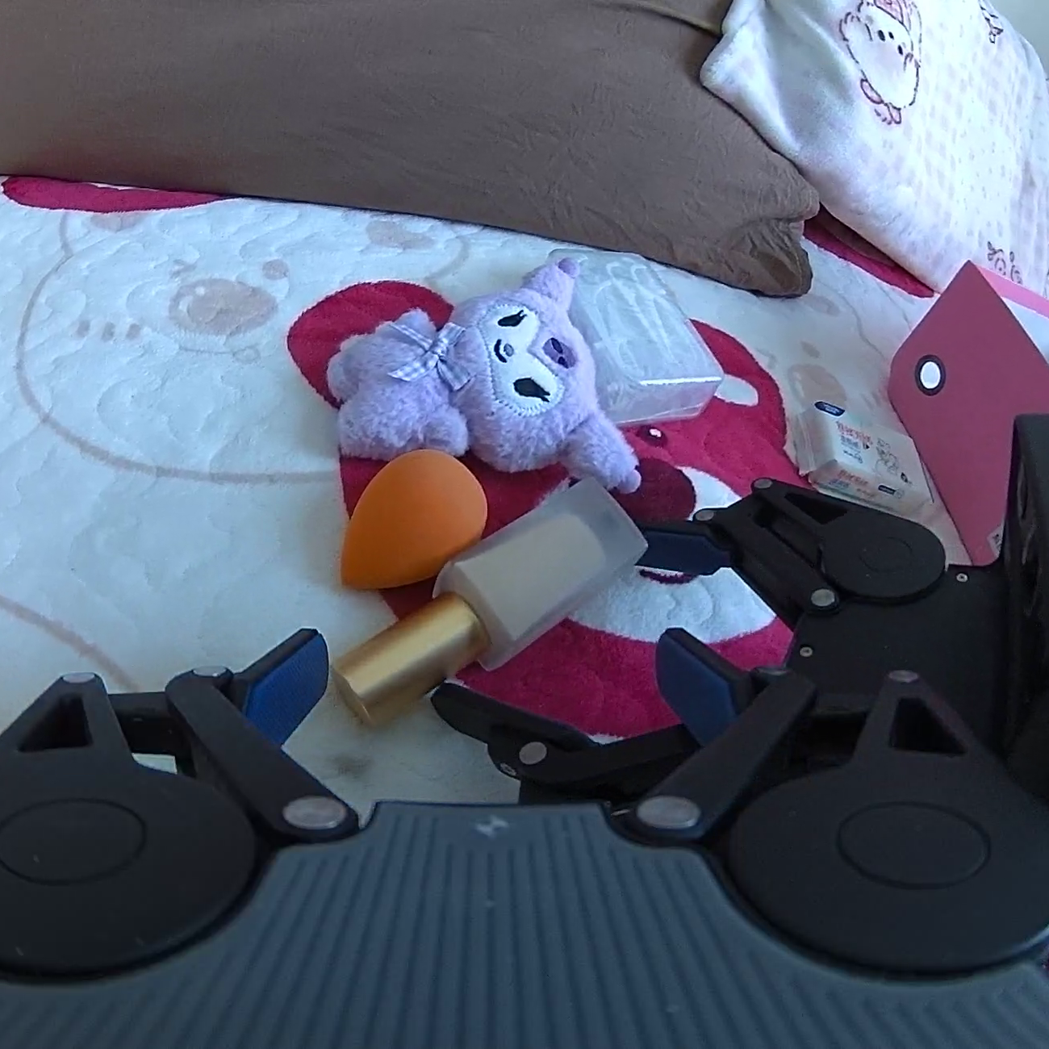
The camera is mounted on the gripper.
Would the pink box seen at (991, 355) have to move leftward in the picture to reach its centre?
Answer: Yes.
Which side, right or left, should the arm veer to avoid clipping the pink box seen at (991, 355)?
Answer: Left.
